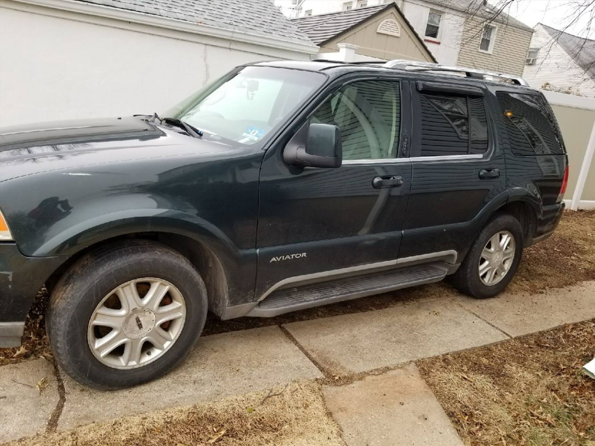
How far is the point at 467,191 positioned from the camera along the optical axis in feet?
13.5

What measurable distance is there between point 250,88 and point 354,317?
6.75 ft

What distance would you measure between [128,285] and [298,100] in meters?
1.62

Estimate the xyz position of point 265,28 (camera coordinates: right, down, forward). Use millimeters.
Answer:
(-579, -3536, 8812)

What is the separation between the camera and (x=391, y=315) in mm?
4250

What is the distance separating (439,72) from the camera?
4.15 m

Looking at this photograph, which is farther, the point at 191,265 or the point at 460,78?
the point at 460,78

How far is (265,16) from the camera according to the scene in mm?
9523

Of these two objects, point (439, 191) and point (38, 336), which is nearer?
point (38, 336)

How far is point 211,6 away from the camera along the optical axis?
8711 mm

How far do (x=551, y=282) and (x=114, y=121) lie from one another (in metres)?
4.94

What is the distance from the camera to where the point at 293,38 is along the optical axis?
890 cm

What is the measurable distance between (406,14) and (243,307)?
792 inches

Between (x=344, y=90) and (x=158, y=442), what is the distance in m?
2.49

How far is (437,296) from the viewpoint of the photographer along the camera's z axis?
189 inches

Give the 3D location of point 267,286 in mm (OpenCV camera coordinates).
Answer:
(-196, 424, 3213)

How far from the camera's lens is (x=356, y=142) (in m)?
3.48

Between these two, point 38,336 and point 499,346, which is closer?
point 38,336

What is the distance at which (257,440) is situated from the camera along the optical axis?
99.8 inches

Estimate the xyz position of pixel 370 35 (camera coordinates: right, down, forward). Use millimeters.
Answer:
(2245, -5766, 14867)

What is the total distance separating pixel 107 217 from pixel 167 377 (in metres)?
1.11
